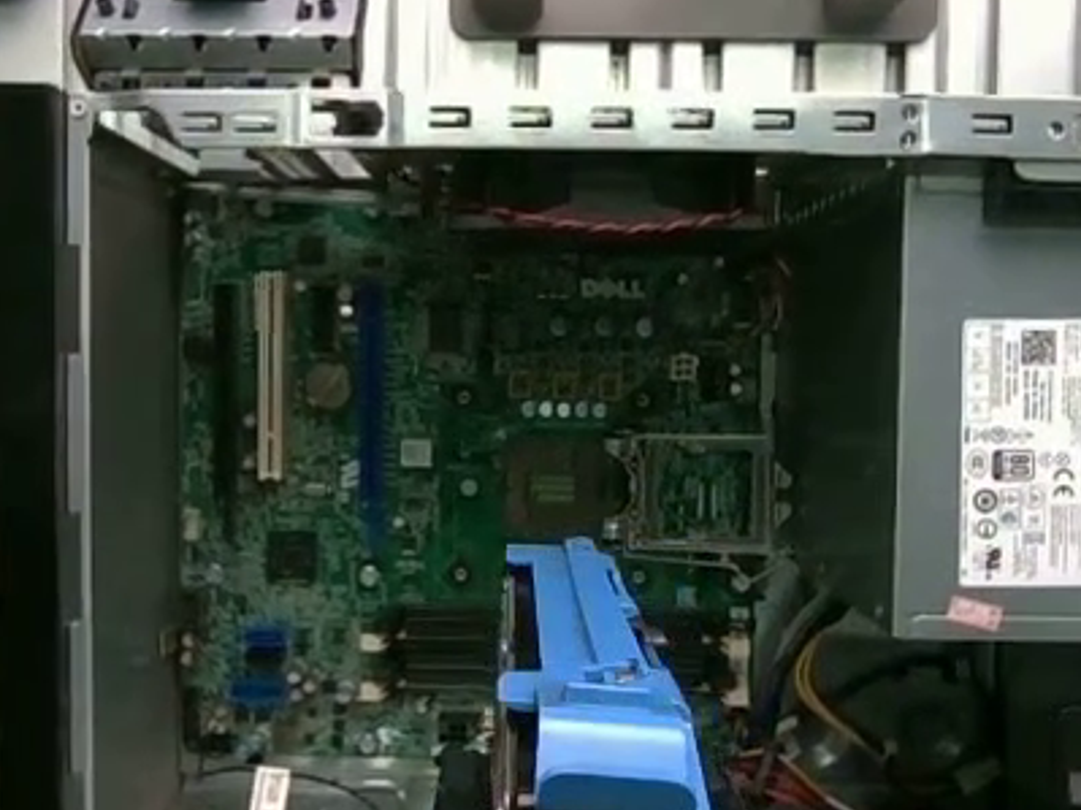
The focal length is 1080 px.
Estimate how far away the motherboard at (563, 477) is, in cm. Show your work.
Actual size: about 24.6 cm
Opposite edges: (184, 475), (777, 479)
Size in pixels = sqrt((777 - 184)^2 + (479 - 475)^2) = 593 px
Depth = focal length * actual size / size in pixels = 1080 * 24.6 / 593 = 44.8 cm
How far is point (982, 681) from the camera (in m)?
0.460
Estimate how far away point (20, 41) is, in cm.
46.4
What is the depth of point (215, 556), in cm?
45.4
